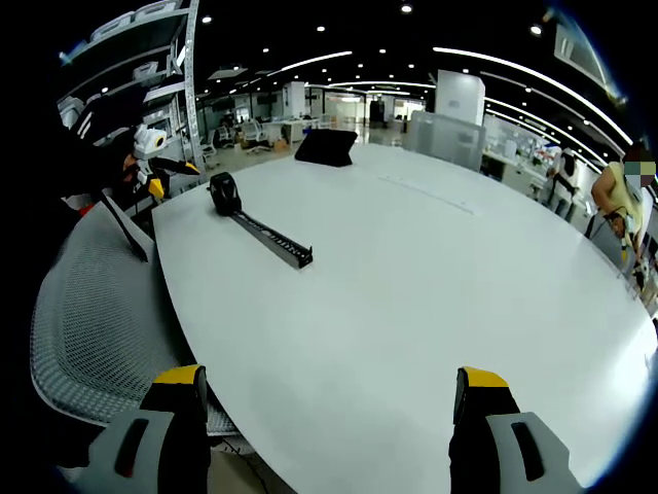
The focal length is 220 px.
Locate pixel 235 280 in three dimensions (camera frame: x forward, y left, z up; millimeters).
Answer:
(268, 125, -22)

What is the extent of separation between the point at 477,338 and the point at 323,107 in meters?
6.058

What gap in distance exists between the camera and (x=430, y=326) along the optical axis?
211 millimetres

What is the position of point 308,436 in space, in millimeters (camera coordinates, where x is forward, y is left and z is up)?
(131, 18, -136)

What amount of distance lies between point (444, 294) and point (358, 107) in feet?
20.475

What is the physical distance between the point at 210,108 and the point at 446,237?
6.119 metres

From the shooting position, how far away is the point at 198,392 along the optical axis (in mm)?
73

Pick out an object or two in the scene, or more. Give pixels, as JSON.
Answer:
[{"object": "mesh chair", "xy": [94, 320]}]

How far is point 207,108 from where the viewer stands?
3.773 meters

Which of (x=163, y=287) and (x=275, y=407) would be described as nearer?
(x=275, y=407)

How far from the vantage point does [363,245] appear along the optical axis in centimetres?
32.0

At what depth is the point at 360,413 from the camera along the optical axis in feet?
0.486

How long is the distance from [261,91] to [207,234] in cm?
625.8

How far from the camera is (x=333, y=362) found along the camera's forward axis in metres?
0.186

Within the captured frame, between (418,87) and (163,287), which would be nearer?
(163,287)

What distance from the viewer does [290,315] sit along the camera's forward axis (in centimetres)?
22.7

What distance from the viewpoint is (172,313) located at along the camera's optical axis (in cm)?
25.6

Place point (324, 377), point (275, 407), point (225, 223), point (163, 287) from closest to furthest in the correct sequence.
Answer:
point (275, 407) → point (324, 377) → point (163, 287) → point (225, 223)
